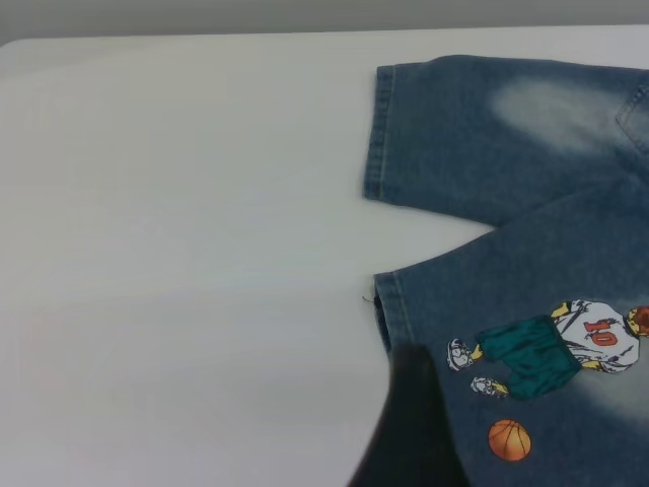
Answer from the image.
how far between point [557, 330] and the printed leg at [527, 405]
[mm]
68 mm
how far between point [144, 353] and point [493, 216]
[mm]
310 mm
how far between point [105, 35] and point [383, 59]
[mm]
330 mm
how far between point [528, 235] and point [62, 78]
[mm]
499 mm
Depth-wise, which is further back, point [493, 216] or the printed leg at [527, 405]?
point [493, 216]
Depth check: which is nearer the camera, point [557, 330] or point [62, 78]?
point [557, 330]
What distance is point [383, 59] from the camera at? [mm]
684 mm
